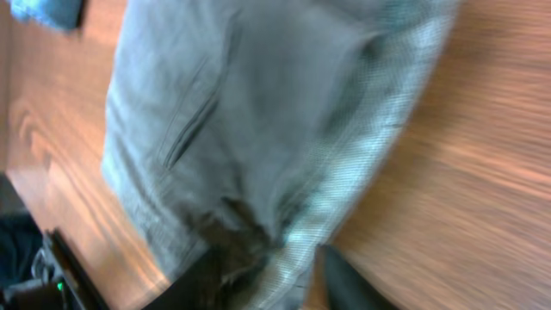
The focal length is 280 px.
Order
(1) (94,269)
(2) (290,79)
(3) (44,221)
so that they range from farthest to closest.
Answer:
(3) (44,221) → (1) (94,269) → (2) (290,79)

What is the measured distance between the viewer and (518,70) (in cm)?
12.7

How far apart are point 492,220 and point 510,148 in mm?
36

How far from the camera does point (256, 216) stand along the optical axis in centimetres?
21.3

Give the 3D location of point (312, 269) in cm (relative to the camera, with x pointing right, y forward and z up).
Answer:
(2.6, 18.4, -7.7)

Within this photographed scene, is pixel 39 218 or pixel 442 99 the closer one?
pixel 442 99

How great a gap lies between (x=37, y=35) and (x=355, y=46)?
0.639m

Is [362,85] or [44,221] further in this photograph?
[44,221]

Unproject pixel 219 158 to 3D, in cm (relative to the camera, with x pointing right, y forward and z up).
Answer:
(-4.6, 24.2, -0.3)

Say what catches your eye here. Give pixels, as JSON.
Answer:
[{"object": "shorts", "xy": [259, 103]}]

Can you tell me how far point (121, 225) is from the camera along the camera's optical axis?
0.356m

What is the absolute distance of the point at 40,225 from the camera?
0.560 m

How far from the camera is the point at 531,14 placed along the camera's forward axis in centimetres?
12.4

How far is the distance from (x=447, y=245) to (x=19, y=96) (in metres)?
0.829

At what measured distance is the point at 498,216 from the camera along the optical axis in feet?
0.436

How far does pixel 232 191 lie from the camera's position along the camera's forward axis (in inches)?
9.23

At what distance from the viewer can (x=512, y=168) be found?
0.423 feet

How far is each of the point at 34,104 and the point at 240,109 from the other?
0.558 metres
